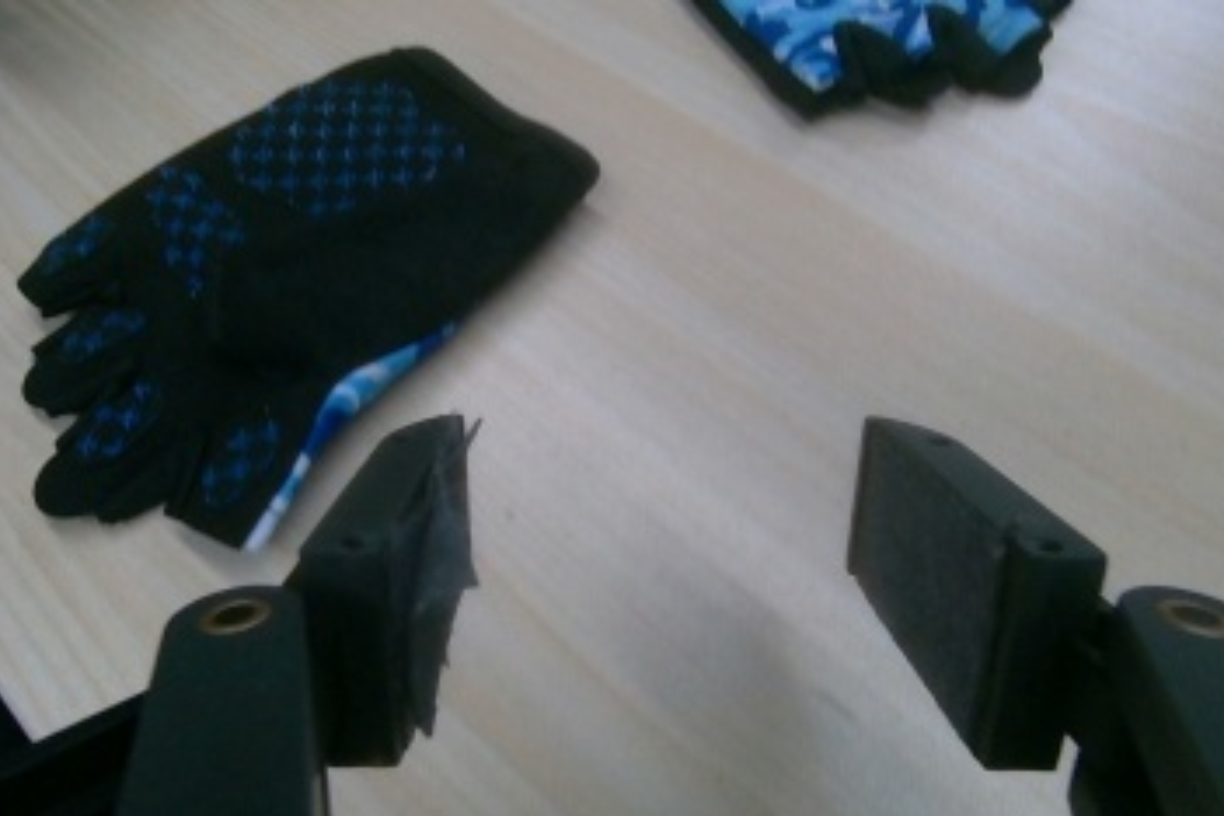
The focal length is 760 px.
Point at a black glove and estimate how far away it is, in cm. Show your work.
Location: (273, 263)
Edges: (44, 511), (457, 72)
Size in the image = √((457 − 44)² + (511 − 72)²) = 603 px
True size ≈ 13.3 cm
Distance from the camera = focal length × true size / size in the image = 760 × 13.3 / 603 = 16.8 cm
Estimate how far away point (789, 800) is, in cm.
12.4
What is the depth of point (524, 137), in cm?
17.6
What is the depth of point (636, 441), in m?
0.15
